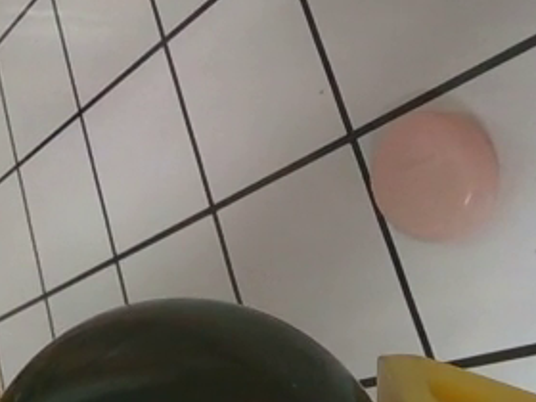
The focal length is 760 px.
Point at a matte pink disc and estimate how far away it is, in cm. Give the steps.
Location: (435, 171)
Endpoints: (434, 108), (434, 242)
Span in pixels = 242 - 108 = 134 px
Real span ~ 5.0 cm
Depth = focal length * real span / span in pixels = 760 * 5.0 / 134 = 28.4 cm
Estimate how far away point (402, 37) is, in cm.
30.8
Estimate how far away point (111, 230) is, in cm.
47.7
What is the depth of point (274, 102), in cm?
36.5
